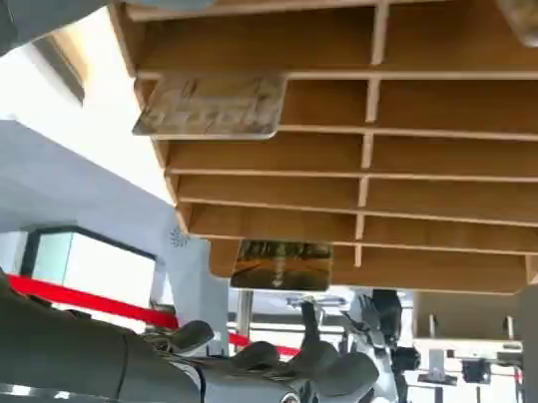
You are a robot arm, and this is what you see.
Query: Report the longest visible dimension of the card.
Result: Around 5.6 cm, longest side.
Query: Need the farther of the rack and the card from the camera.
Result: The card is deeper.
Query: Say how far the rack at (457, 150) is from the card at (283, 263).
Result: They're about 10.8 cm apart.
